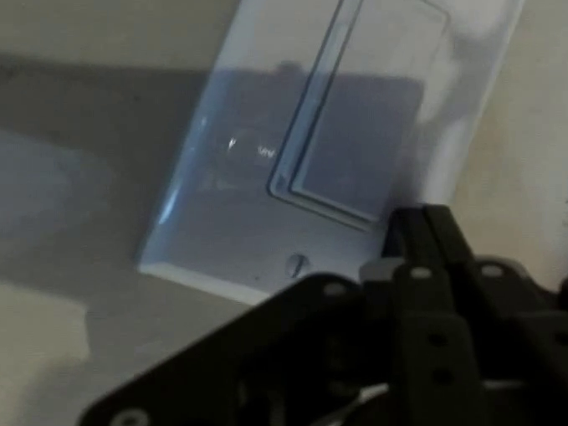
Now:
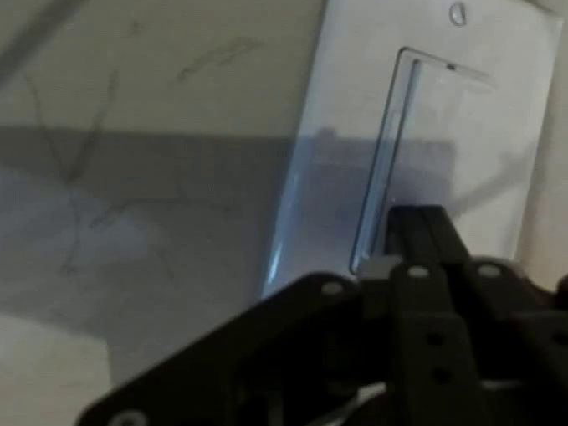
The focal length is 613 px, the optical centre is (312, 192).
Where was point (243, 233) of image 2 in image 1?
[152, 127]
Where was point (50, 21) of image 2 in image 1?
out of view
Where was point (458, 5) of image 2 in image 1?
out of view
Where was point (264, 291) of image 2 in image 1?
[167, 197]
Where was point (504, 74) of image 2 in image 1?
[467, 8]
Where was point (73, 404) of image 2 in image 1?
out of view
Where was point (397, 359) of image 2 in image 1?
on the gripper
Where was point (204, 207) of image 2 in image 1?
[110, 90]
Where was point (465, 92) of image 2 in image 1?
[422, 18]
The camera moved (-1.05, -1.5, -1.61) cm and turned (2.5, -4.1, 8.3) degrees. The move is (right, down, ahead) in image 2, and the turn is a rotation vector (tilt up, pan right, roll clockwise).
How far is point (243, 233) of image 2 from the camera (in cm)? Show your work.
Same point in image 1: (152, 127)
Lens distortion: small
Corrected for the turn = (152, 127) rotated by (-2.5, 4.1, -8.3) degrees = (193, 175)
Shift in y = 175 - 233 = -58 px
Pixels from centre = 175 - 192 = -17 px
Depth = (focal length * move down - pixels from centre * move ahead) / shift = (613 * (-1.5) - (-17) * (-1.61)) / (-58) = (-919.5 - 27.37) / (-58) = -946.87 / (-58) = 16.3 cm
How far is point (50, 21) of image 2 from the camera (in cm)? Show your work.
Same point in image 1: out of view, so can't triangulate
Depth ~ 14.7 cm
